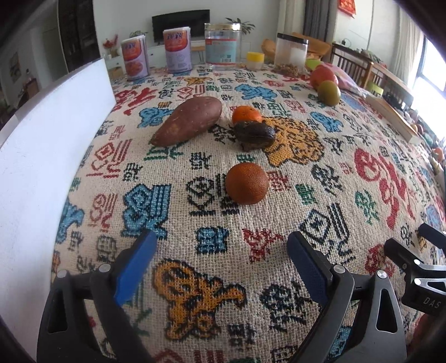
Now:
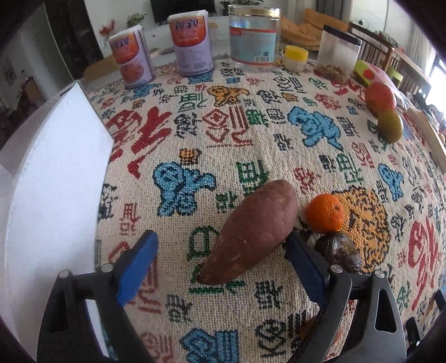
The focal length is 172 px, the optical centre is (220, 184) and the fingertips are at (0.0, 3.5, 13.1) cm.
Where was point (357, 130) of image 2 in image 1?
[294, 96]
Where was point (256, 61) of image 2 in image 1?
[221, 61]
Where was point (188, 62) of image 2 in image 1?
[173, 63]
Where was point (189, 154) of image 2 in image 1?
[164, 104]
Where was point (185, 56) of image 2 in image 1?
[172, 58]
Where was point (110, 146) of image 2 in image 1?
[114, 104]
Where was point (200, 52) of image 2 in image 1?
[182, 56]
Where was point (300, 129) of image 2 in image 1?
[242, 93]
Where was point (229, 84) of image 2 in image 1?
[200, 76]
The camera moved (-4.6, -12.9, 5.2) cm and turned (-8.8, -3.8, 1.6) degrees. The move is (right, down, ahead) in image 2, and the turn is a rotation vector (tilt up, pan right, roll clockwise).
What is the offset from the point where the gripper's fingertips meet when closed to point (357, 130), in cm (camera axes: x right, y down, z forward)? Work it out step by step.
Same point in image 1: (294, 96)
Lens distortion: too large to triangulate
Estimated depth ≈ 17.7 cm
Right of the camera ≈ 19.2 cm
Down from the camera ≈ -7.6 cm
Offset = (right, down, depth) − fingertips = (19.2, -7.6, 17.7) − (0.0, 3.5, 13.1) = (19.2, -11.1, 4.6) cm
Between the fingers? no
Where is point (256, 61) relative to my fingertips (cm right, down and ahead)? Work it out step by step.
Same point in image 1: (221, 61)
Lens distortion: too large to triangulate
Estimated depth ≈ 22.9 cm
Right of the camera ≈ 6.0 cm
Down from the camera ≈ -20.7 cm
Offset = (right, down, depth) − fingertips = (6.0, -20.7, 22.9) − (0.0, 3.5, 13.1) = (6.0, -24.2, 9.8) cm
Between the fingers? no
